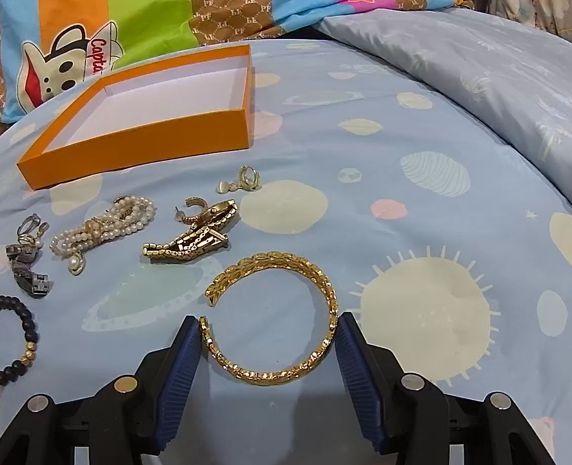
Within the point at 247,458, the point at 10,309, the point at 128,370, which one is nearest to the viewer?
the point at 247,458

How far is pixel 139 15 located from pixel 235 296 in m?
0.532

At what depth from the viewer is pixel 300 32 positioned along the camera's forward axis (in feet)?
1.543

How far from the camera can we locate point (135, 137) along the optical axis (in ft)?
0.646

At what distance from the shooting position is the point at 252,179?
19.1cm

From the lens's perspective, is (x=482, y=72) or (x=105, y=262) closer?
(x=105, y=262)

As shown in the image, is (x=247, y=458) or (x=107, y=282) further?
(x=107, y=282)

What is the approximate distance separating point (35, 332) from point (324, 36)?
57.6cm

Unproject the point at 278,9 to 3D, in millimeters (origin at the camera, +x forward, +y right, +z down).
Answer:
(440, -8, -384)

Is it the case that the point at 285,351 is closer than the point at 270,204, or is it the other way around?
the point at 285,351

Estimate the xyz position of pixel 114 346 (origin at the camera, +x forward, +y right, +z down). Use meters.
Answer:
(0.121, -0.078, 0.051)

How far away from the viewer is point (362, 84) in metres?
0.292

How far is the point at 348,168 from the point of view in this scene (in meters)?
0.193

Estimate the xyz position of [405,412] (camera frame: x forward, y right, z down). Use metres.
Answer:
(0.066, 0.031, 0.045)

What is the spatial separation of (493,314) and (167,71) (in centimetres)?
41.2

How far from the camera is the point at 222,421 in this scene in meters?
0.100

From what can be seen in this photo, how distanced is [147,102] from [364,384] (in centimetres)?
34.9

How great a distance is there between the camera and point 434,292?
13.0 centimetres

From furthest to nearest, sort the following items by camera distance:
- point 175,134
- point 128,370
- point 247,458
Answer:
1. point 175,134
2. point 128,370
3. point 247,458

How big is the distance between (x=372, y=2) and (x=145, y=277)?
61.4 cm

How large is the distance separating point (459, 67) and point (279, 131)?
0.689ft

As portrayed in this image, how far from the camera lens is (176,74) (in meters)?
0.346

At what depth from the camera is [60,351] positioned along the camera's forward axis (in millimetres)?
118
